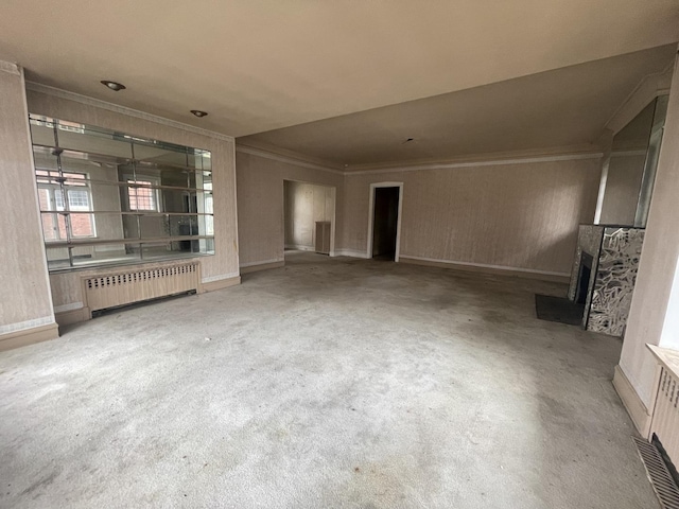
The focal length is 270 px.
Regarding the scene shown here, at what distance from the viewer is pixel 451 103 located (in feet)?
11.5

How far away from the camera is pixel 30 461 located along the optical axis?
1.42 m

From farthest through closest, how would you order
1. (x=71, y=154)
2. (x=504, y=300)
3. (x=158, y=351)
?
(x=504, y=300) > (x=71, y=154) > (x=158, y=351)

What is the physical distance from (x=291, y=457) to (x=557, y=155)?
7.17 metres

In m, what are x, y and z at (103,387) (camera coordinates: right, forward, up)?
(-1.77, 2.03, -1.00)

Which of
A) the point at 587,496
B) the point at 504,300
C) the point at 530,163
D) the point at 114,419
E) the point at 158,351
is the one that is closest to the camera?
the point at 587,496

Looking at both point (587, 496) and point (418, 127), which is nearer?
point (587, 496)

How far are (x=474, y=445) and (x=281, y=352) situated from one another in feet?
5.56

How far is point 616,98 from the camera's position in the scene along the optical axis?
3.30 meters

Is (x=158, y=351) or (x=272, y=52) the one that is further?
(x=158, y=351)

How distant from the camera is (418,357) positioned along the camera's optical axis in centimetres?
255

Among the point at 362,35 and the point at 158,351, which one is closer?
the point at 362,35

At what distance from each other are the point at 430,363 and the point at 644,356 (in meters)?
1.42

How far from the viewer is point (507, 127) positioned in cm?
444

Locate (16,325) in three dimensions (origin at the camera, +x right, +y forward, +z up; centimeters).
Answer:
(-311, 260, -68)

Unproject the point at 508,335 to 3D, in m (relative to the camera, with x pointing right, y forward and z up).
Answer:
(1.93, 3.08, -0.93)

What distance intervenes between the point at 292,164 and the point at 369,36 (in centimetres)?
515

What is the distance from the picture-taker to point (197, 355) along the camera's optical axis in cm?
249

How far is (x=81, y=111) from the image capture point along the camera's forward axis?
10.1ft

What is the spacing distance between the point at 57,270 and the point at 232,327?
2.06 metres

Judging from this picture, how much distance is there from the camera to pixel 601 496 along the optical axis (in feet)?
4.23

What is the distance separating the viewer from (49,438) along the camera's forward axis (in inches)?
61.8

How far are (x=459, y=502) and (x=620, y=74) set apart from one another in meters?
4.06
